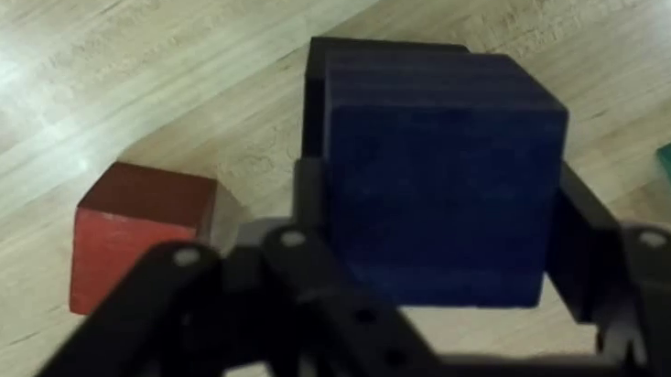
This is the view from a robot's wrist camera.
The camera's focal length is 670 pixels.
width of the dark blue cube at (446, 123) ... 5 centimetres.
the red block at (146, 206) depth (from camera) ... 28 centimetres.
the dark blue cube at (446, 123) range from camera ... 14 centimetres.
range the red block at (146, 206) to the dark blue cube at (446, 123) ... 17 centimetres.
